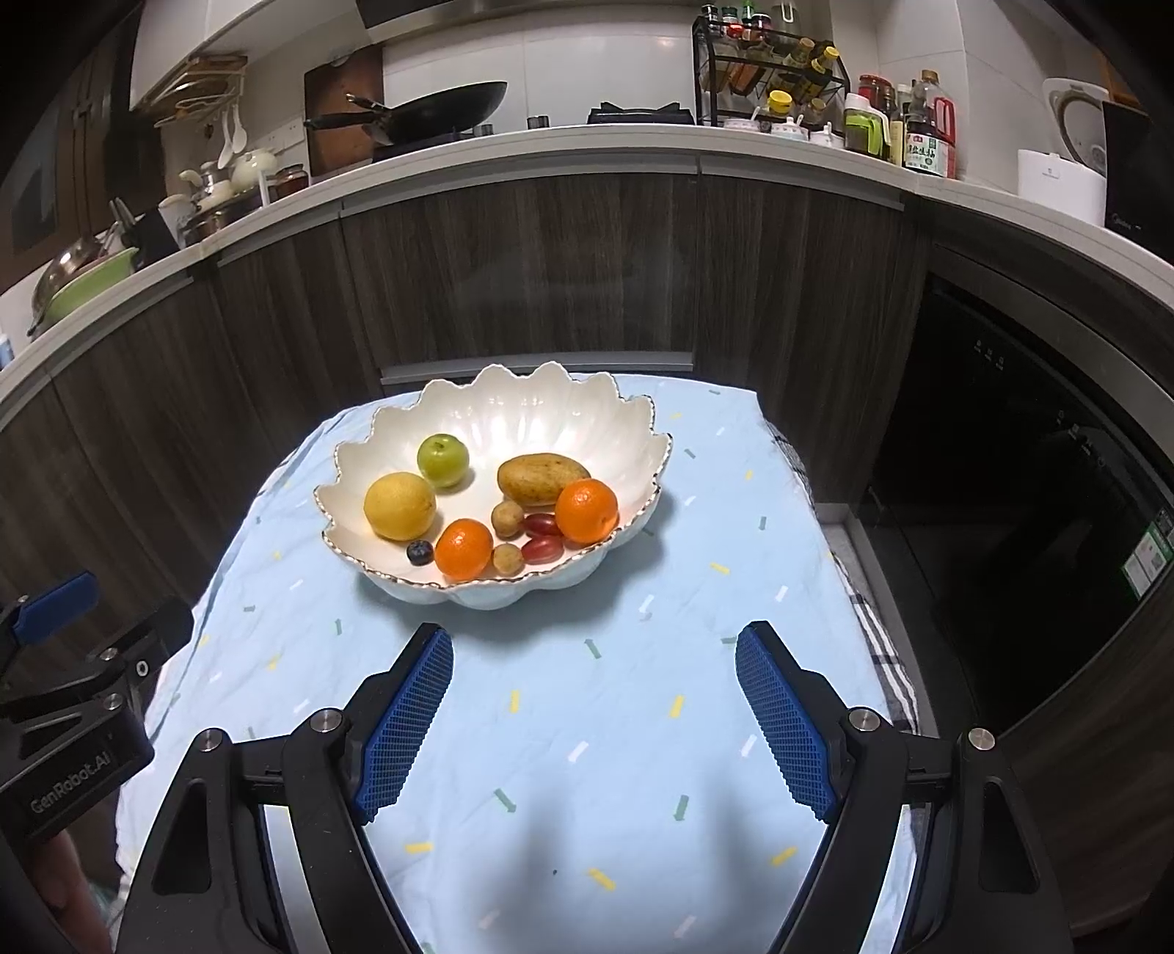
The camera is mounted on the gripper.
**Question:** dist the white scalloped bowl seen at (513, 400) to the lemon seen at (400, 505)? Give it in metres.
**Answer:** 0.170 m.

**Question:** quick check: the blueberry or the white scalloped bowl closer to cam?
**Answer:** The blueberry.

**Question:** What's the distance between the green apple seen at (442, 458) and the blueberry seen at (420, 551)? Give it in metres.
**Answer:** 0.089 m.

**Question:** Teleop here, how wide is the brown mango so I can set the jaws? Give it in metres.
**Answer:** 0.043 m.

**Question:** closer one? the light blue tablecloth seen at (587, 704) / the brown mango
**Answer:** The light blue tablecloth.

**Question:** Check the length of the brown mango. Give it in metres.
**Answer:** 0.072 m.

